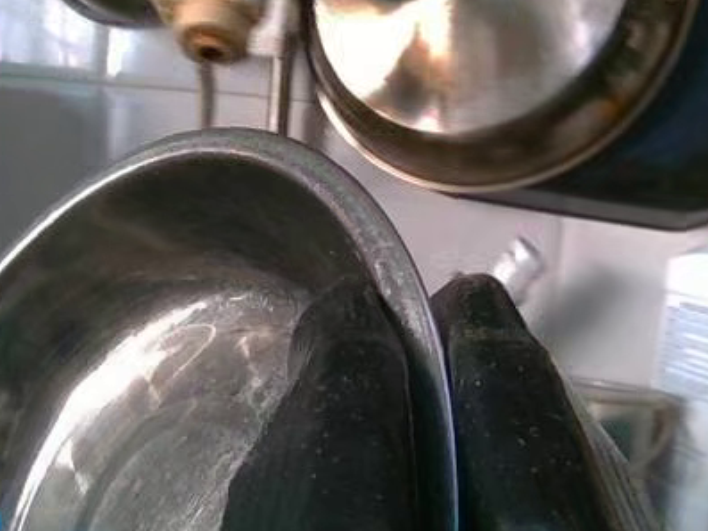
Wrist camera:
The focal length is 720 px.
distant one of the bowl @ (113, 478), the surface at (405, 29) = surface at (405, 29)
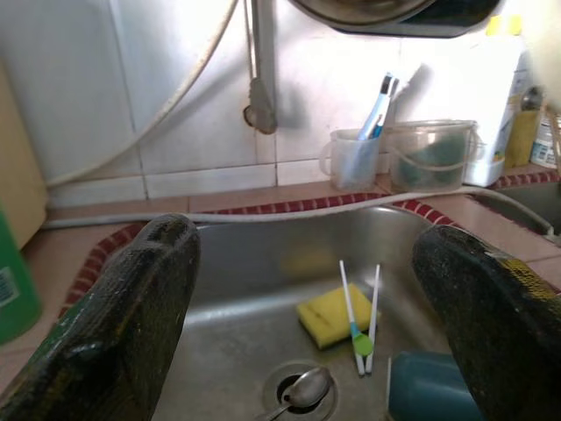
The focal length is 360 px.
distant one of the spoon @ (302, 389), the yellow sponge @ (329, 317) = yellow sponge
